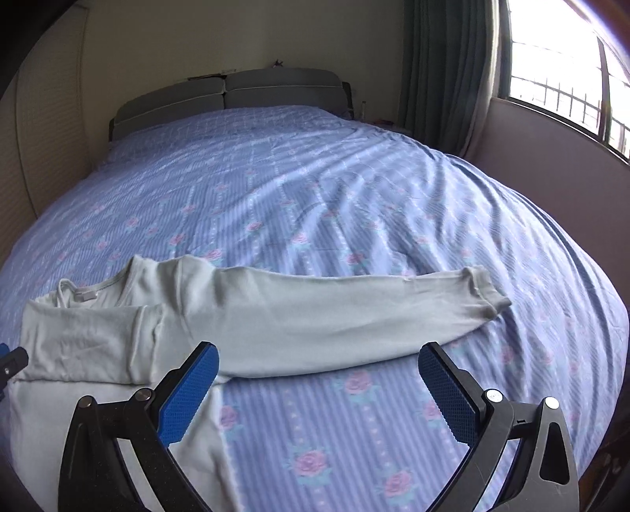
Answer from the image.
From where this photo was taken, how far away is pixel (x=314, y=75)? (in millimeters) No need to be exact. Roughly 1397mm.
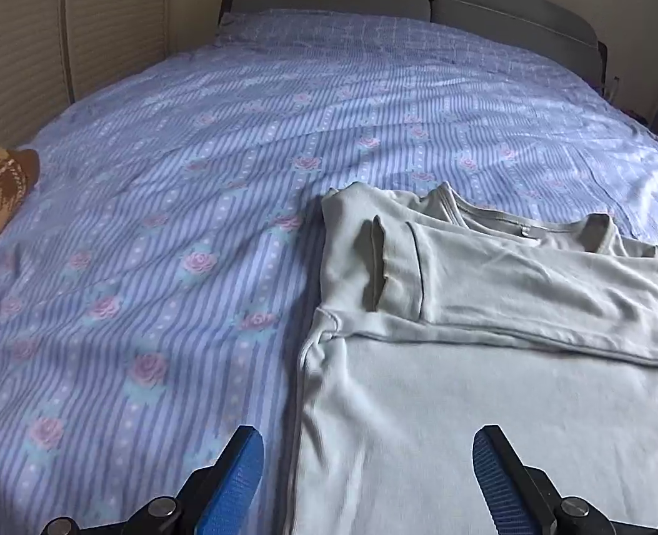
From where this photo was taken, how far away is pixel (x=230, y=140)? (in millimeters) No need to be exact. Roughly 375mm.
